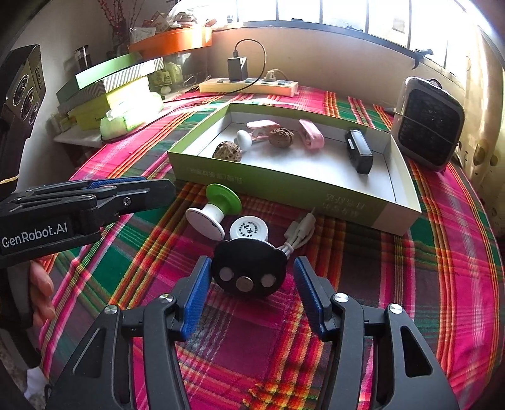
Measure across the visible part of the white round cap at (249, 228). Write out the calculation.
Real size ≈ 2.6 cm
Edge pixels: (230, 227), (267, 229)
Apparent size = √((267 − 230)² + (229 − 227)²) = 37 px
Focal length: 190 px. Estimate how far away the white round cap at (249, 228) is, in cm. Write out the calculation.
Distance from the camera = focal length × real size ÷ apparent size = 190 × 2.6 ÷ 37 = 13.4 cm
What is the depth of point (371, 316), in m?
0.063
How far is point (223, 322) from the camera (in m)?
0.111
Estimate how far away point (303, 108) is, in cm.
33.1
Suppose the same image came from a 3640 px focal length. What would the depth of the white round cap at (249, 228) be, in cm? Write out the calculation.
Distance from the camera = focal length × real size ÷ apparent size = 3640 × 2.6 ÷ 37 = 255.8 cm
